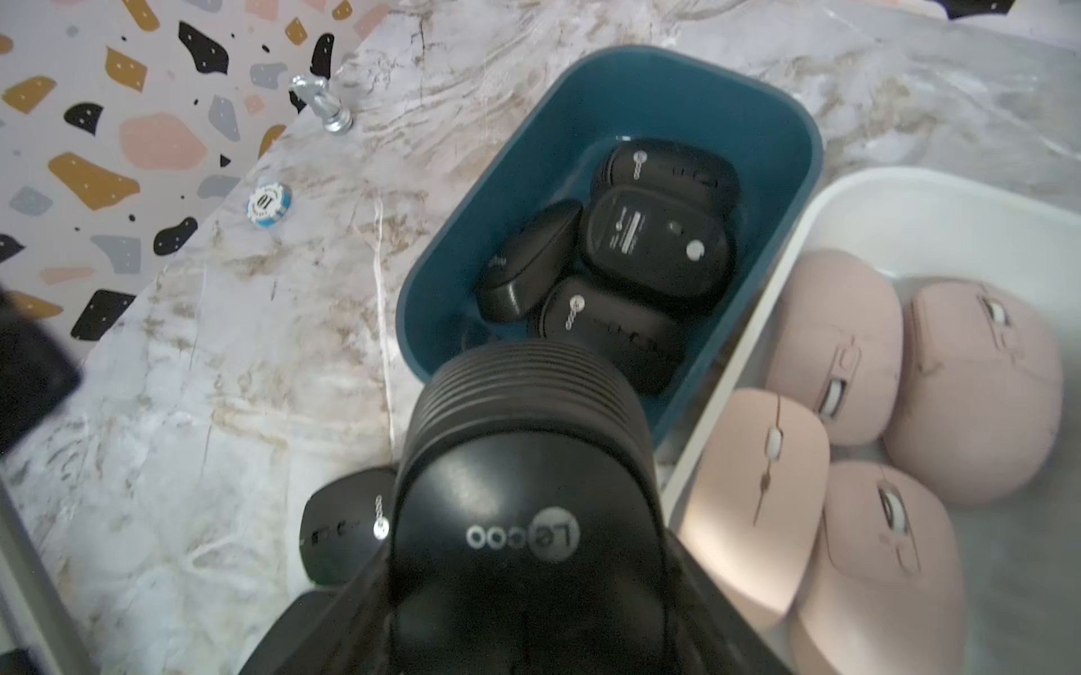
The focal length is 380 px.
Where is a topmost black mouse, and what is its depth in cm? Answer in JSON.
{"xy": [670, 167], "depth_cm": 25.3}
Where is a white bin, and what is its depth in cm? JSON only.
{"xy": [925, 223], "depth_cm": 20.1}
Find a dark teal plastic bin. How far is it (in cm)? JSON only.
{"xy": [628, 92], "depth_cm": 26.1}
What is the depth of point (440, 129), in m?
0.34
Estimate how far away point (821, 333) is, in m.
0.20
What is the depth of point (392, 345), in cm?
28.7
